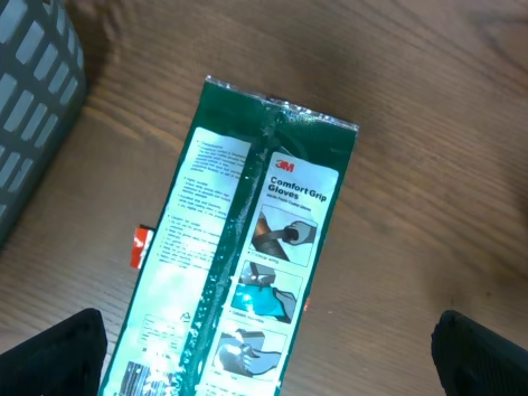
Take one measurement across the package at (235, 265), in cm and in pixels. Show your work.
Real size: about 13.3 cm
Opposite edges: (154, 238), (308, 290)
Apparent size = sqrt((308 - 154)^2 + (290 - 238)^2) = 163 px
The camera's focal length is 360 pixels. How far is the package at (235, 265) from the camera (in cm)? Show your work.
Depth = focal length * real size / apparent size = 360 * 13.3 / 163 = 29.4 cm
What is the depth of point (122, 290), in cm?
30.4
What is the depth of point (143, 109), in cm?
32.5
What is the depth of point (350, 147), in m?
0.319
